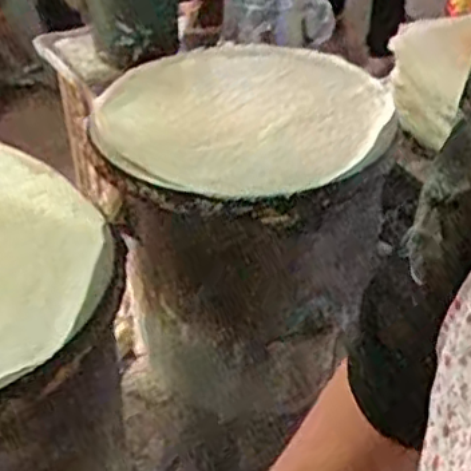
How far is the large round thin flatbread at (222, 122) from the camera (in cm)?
102.7
